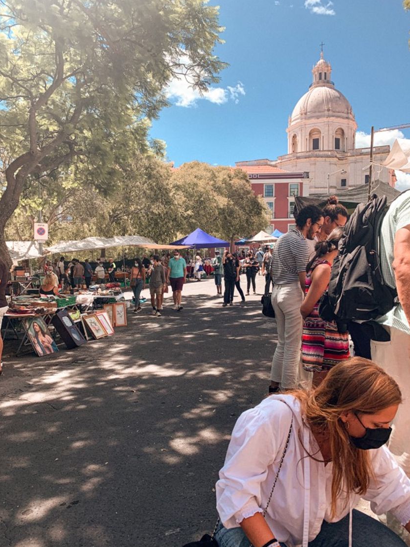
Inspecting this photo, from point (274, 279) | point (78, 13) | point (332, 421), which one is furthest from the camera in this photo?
point (78, 13)

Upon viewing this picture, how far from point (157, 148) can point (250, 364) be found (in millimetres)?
11633

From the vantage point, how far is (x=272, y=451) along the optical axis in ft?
4.77

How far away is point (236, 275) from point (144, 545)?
35.4 feet

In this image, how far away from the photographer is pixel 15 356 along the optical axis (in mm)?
7259

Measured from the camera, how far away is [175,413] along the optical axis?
14.4 ft

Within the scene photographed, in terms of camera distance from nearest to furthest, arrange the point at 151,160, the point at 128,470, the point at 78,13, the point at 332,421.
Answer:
the point at 332,421, the point at 128,470, the point at 78,13, the point at 151,160

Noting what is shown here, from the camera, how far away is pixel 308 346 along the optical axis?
3.65 m

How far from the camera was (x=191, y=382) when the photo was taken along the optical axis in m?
5.45

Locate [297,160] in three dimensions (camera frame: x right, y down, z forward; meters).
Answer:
(17.13, -20.97, 76.73)

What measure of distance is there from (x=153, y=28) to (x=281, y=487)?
10.6 m

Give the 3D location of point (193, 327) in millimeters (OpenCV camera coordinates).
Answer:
(-272, 1238, 9506)

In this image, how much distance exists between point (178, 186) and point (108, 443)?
80.1 ft

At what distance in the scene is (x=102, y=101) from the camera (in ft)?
34.0

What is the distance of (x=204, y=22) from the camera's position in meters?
10.8

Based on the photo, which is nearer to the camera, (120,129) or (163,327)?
(163,327)

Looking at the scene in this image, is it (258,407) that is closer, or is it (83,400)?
(258,407)

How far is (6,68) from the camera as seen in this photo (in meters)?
10.9

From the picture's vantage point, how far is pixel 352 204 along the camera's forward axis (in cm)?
984

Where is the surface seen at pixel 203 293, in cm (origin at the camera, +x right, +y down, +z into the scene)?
(-6, 85, 1731)

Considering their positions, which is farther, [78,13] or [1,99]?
[1,99]

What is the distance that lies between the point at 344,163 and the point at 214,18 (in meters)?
72.9

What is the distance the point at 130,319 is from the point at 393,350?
945cm
